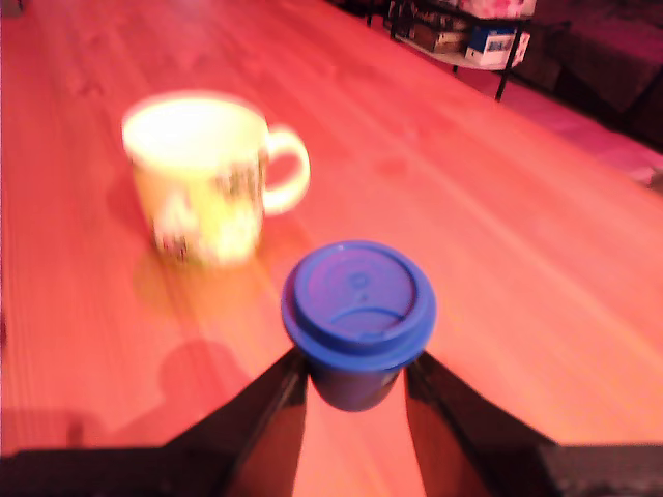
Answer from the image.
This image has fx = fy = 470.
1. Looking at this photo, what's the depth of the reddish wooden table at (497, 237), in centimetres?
35.6 centimetres
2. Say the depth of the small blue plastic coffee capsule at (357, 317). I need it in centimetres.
9.8 centimetres
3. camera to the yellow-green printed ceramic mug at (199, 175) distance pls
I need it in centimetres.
25.0 centimetres
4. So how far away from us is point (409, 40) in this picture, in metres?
2.618 metres
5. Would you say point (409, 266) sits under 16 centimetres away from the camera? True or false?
true
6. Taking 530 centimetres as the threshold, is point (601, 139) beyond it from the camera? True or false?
false
